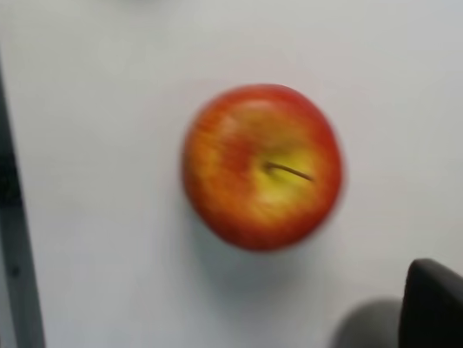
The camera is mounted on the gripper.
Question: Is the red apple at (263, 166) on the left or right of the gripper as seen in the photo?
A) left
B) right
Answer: B

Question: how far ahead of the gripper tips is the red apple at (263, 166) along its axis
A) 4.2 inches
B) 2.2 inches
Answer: A

